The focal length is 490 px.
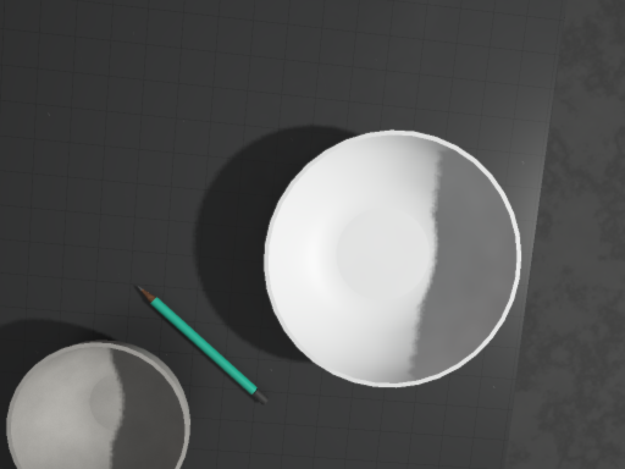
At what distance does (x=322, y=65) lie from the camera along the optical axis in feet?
1.232

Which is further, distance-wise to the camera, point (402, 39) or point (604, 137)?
point (604, 137)

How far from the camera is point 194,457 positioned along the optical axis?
0.398 meters

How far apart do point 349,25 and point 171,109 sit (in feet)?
0.494

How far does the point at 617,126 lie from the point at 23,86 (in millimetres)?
1106

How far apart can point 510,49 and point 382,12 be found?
10.4cm

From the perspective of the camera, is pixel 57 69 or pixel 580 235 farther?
pixel 580 235

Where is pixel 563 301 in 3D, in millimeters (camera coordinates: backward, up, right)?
(-1073, -146, 550)

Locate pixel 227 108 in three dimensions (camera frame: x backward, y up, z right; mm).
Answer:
(-375, 97, -65)

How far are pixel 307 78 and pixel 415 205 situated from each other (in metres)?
0.129

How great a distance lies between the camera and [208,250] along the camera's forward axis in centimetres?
38.4

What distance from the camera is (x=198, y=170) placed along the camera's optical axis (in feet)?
1.241

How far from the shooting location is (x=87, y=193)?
37.6 cm

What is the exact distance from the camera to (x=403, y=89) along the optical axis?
38.0cm

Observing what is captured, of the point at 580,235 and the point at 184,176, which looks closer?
the point at 184,176

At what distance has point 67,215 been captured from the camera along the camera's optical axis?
0.377 meters

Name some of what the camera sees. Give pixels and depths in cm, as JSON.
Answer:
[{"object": "bowl", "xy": [392, 259], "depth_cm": 38.7}, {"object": "pen", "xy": [205, 347], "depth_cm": 38.3}]

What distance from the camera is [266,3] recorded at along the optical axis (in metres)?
0.370
